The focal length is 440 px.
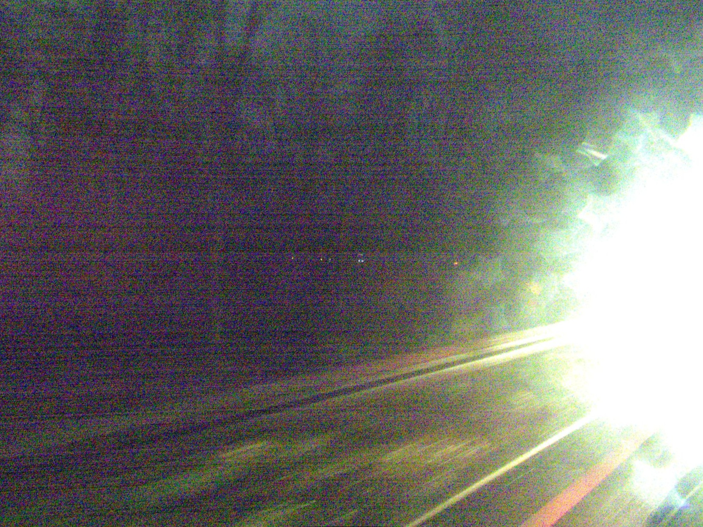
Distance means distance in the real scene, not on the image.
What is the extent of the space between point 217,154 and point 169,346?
22.0 meters

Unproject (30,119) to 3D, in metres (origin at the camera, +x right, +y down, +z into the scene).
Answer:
(-3.41, -1.48, 4.59)

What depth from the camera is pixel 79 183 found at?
5.10 m

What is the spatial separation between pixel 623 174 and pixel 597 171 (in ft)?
4.33

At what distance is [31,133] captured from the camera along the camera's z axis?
4.89m

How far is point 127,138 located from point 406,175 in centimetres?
3002

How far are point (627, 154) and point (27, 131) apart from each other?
88.8 ft

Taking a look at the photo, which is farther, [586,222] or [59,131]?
[586,222]

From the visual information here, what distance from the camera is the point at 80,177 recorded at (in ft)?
16.1

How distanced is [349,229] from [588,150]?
80.9 feet

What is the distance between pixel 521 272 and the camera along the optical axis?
15.6m

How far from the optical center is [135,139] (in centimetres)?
507

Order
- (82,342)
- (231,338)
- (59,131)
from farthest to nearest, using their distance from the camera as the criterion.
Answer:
(231,338) → (82,342) → (59,131)

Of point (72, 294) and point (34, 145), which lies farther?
point (72, 294)

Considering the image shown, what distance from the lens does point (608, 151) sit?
25.3 meters

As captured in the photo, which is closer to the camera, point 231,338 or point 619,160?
point 231,338

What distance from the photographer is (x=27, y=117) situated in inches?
168

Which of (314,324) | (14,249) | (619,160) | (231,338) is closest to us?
(14,249)

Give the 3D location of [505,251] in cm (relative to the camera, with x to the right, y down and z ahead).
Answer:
(468, -36, 1331)

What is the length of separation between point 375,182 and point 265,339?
55.9 feet

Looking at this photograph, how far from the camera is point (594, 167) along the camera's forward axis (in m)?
26.0

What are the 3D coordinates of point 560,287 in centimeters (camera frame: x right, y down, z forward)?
(656, 73, 1379)

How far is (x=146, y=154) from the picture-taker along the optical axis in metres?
4.94
